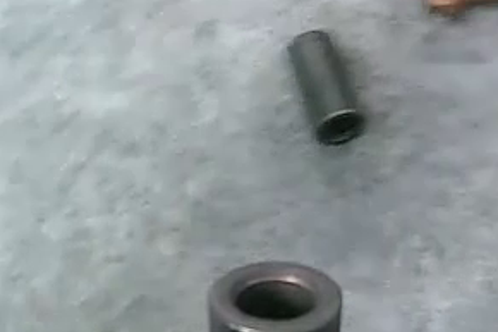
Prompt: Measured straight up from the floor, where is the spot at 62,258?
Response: Approximately 0.0 cm.

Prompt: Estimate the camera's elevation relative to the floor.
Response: Approximately 22.2 cm.

